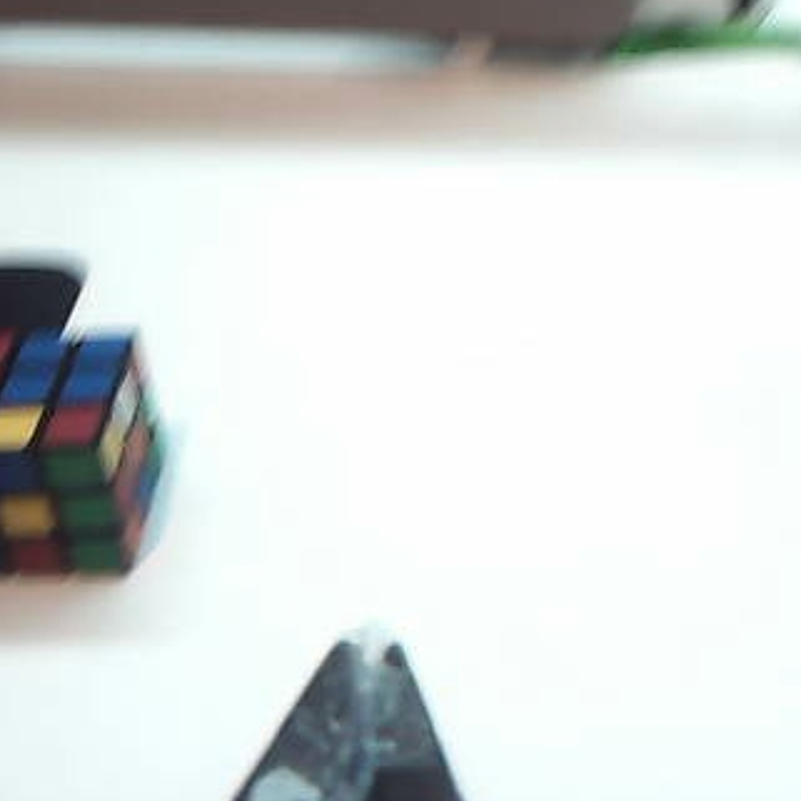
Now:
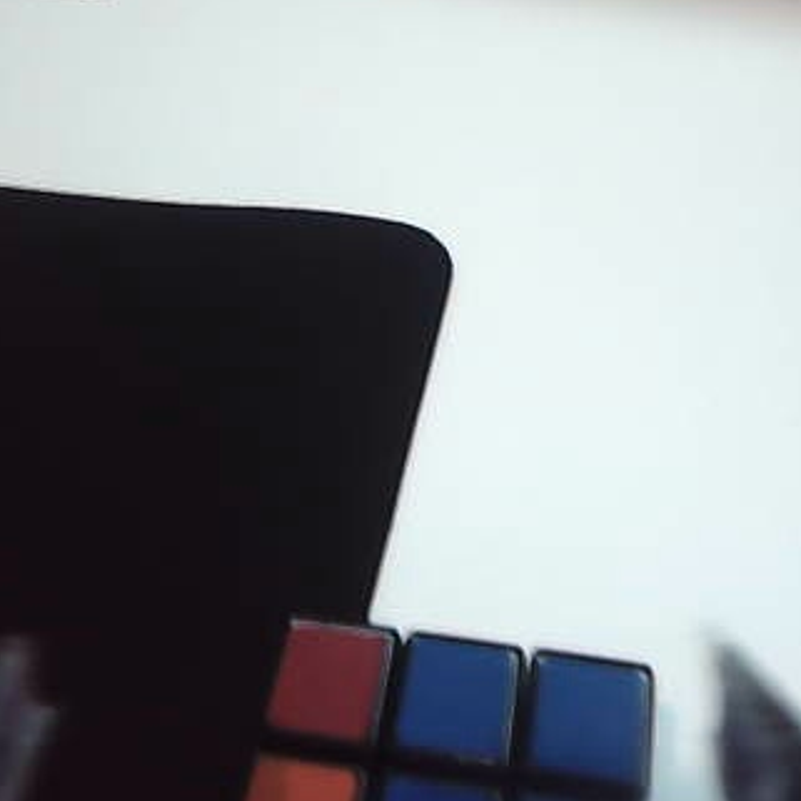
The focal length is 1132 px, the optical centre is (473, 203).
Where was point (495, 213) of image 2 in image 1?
[112, 257]
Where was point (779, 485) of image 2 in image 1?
[253, 350]
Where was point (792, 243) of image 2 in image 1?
[281, 254]
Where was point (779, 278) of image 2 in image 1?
[271, 269]
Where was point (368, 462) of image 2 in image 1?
hidden
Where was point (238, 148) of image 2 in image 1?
out of view
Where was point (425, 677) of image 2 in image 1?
[24, 358]
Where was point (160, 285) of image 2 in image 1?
out of view
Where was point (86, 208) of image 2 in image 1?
out of view
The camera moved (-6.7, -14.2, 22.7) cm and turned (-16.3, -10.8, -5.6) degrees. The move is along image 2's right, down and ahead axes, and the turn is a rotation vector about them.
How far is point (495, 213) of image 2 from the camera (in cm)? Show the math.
Match in image 1: (112, 257)
Lens distortion: small
With the camera's turn undone = (112, 257) rotated by (16.3, 10.8, 5.6) degrees = (342, -91)
Disparity in y = -91 - 213 = -304 px
Pixels from centre = -91 - 203 = -294 px
Depth = (focal length · move down - pixels from centre · move ahead) / disparity = (1132 · (-14.2) - (-294) · 22.7) / (-304) = (-16074.4 - (-6673.8)) / (-304) = -9400.6 / (-304) = 30.9 cm
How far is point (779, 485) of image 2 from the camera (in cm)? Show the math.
Match in image 1: (253, 350)
Lens distortion: small
With the camera's turn undone = (253, 350) rotated by (16.3, 10.8, 5.6) degrees = (472, 14)
Disparity in y = 14 - 485 = -471 px
Pixels from centre = 14 - 203 = -189 px
Depth = (focal length · move down - pixels from centre · move ahead) / disparity = (1132 · (-14.2) - (-189) · 22.7) / (-471) = (-16074.4 - (-4290.3)) / (-471) = -11784.1 / (-471) = 25.0 cm
